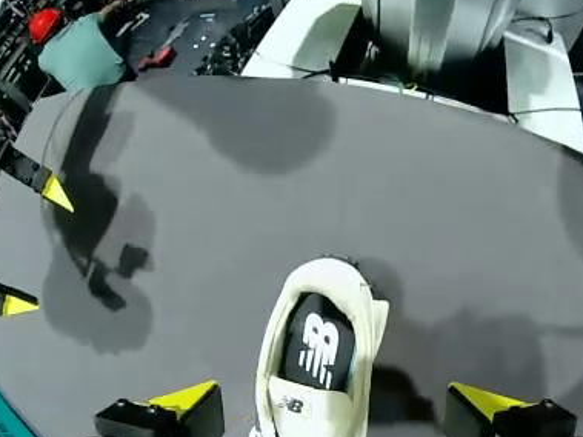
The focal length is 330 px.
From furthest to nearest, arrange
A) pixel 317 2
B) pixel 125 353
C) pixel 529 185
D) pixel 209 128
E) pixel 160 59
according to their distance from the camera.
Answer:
pixel 160 59 > pixel 317 2 > pixel 209 128 > pixel 125 353 > pixel 529 185

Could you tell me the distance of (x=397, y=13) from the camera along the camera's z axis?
0.553 metres

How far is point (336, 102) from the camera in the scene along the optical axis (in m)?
0.380

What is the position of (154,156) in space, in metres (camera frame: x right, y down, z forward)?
(-0.188, -0.089, 0.414)

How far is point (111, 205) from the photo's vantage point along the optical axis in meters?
0.404

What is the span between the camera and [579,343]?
0.220 m

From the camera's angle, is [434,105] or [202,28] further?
[202,28]

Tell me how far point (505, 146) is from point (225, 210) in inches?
12.94

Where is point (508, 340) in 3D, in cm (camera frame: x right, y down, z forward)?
(20.6, 11.2, 24.5)

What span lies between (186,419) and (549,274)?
1.137 ft

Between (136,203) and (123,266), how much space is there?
0.268 ft

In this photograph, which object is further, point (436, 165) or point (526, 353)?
point (436, 165)

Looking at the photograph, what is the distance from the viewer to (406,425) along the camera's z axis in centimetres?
24.1

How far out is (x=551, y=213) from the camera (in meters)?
0.276

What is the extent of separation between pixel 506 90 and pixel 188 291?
780mm

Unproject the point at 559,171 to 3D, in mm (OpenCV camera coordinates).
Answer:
(310, -72, 290)

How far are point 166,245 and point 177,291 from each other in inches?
2.24

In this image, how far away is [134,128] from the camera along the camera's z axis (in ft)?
1.465

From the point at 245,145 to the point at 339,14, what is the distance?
0.630m

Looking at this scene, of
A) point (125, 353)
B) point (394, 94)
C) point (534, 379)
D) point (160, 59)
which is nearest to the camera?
point (534, 379)

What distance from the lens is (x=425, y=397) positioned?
0.807ft

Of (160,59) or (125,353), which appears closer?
(125,353)

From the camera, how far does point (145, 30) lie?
197.2cm
